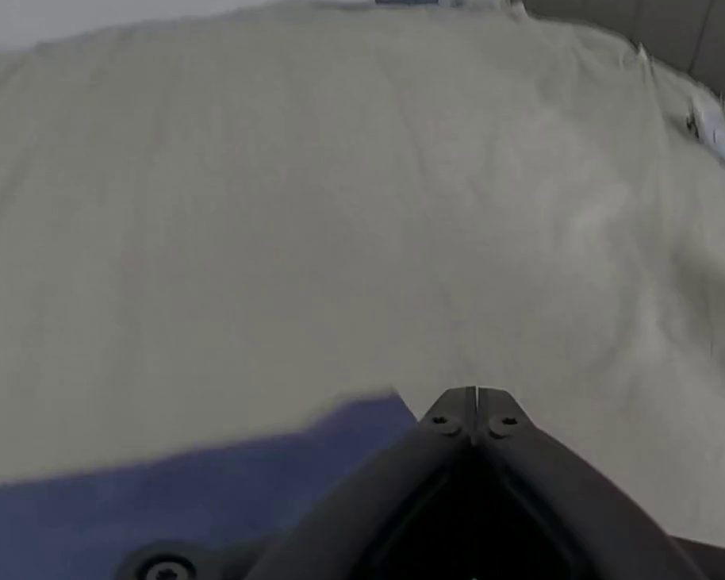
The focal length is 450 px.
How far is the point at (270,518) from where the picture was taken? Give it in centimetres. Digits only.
19.5

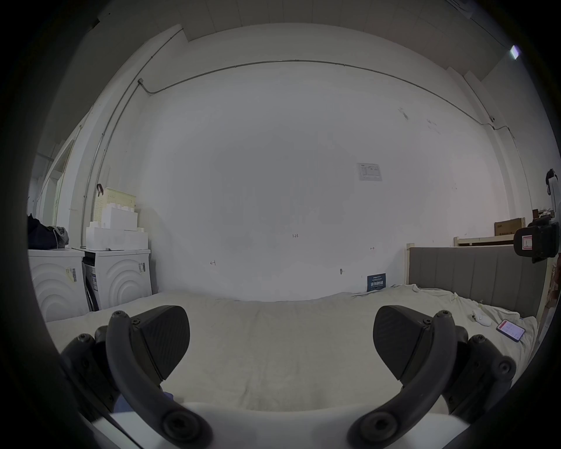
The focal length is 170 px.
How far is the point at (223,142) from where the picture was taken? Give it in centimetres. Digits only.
132.1

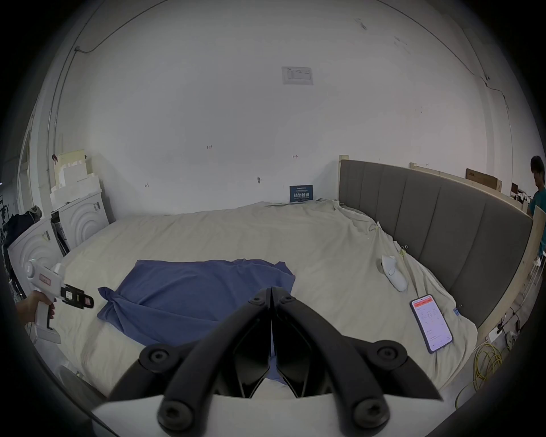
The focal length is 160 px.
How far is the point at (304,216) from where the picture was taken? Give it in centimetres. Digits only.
86.4

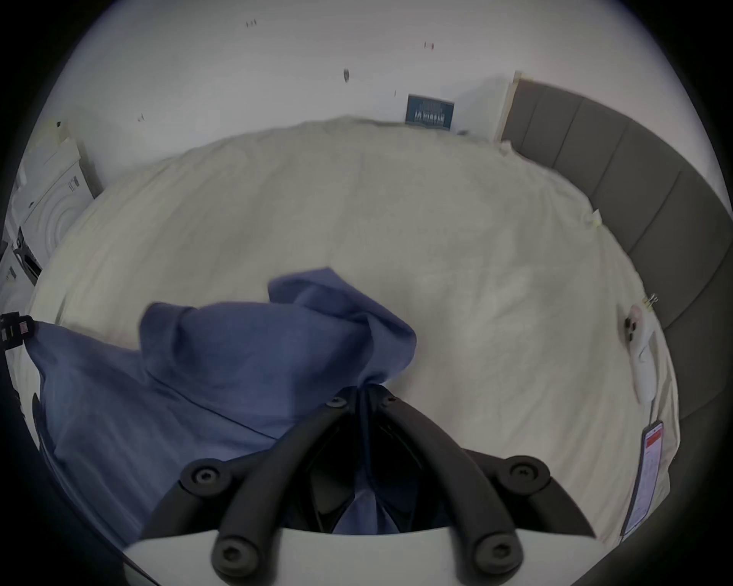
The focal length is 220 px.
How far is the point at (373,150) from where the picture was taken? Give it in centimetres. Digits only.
34.2

